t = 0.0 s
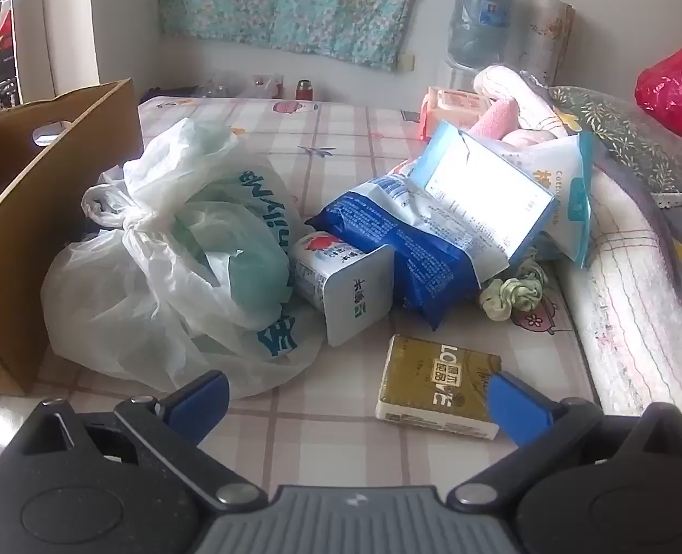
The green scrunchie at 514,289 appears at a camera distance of 28.8 centimetres.
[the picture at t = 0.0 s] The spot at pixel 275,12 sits 160.7 centimetres from the camera.
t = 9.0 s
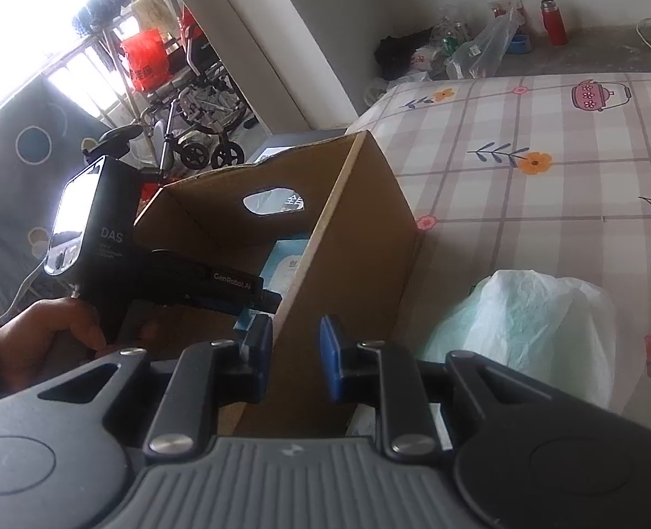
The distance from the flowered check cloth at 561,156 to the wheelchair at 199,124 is 182.7 centimetres.
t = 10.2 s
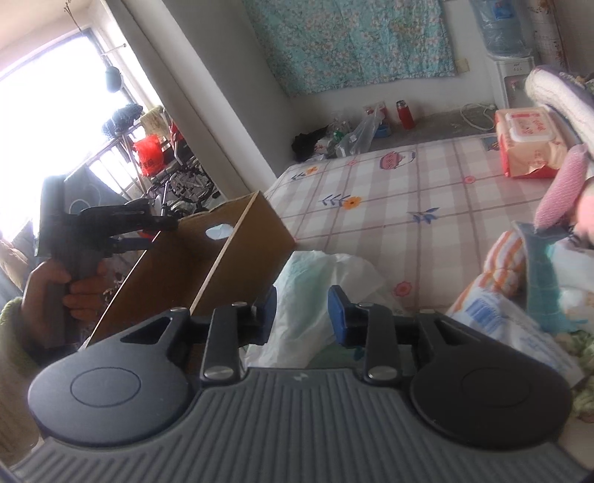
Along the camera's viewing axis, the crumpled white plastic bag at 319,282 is 27.3 centimetres out.
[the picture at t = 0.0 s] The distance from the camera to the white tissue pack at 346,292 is 27.0 centimetres.
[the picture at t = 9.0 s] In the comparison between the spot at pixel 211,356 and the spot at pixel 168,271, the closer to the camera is the spot at pixel 211,356.
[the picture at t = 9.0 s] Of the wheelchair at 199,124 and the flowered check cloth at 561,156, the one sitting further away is the wheelchair.
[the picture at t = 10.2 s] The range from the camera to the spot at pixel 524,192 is 32.6 centimetres.
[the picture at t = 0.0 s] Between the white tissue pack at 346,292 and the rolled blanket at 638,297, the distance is 23.8 centimetres.
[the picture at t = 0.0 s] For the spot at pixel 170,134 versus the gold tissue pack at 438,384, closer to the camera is the gold tissue pack at 438,384.
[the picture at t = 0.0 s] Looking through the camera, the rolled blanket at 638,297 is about 26.4 centimetres away.
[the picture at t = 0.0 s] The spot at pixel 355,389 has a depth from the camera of 26.1 centimetres.
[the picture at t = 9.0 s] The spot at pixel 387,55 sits 162.7 centimetres from the camera.
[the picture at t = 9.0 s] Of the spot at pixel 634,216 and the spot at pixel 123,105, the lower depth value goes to the spot at pixel 634,216.
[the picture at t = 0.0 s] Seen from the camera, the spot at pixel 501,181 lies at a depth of 30.9 centimetres.
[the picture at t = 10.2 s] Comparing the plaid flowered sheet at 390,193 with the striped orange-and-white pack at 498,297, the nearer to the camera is the striped orange-and-white pack.
